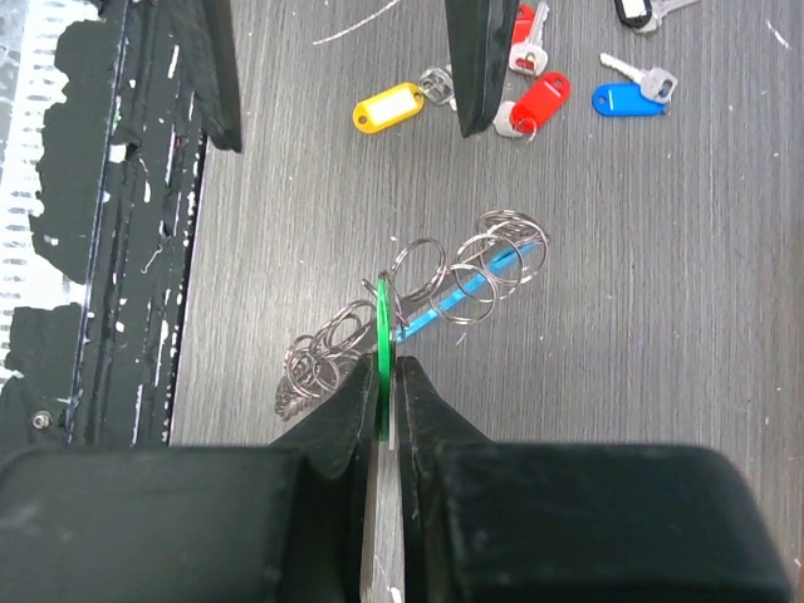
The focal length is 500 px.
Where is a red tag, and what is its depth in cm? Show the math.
Position in the image: (548, 93)
Opposite edges: (529, 92), (551, 114)
Size in the image = √((551 - 529)² + (114 - 92)²) = 31 px
Actual size ≈ 2.1 cm
Depth = focal length · actual size / size in the image = 500 · 2.1 / 31 = 33.9 cm
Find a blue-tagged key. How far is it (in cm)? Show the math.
Position in the image: (612, 99)
Opposite edges: (628, 83), (628, 116)
Size in the image = 116 - 83 = 33 px
Actual size ≈ 2.2 cm
Depth = focal length · actual size / size in the image = 500 · 2.2 / 33 = 33.3 cm
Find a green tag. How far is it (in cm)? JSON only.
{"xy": [383, 313], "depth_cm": 12.5}
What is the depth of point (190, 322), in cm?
31.2
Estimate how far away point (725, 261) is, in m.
0.315
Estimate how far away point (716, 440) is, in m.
0.305
